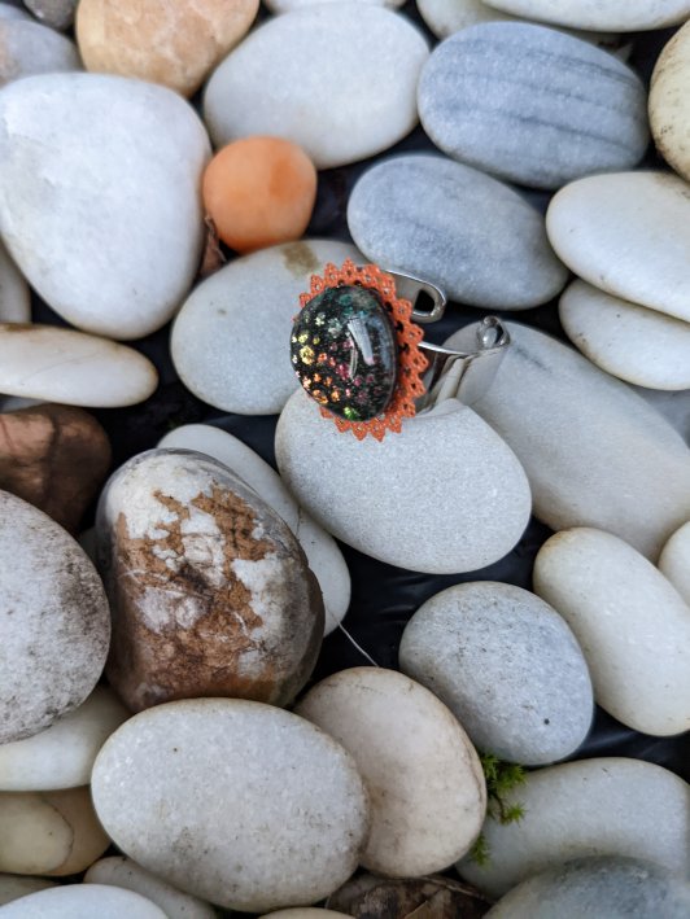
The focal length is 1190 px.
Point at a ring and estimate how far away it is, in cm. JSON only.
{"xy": [384, 350], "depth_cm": 17.1}
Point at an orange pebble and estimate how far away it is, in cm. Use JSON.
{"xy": [260, 192], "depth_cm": 19.1}
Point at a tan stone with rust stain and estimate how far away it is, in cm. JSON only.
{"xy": [204, 585], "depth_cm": 16.4}
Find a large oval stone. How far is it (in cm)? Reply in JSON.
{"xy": [346, 351], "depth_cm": 17.0}
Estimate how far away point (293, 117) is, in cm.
20.2
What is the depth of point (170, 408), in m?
0.197
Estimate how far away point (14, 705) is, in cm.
15.5
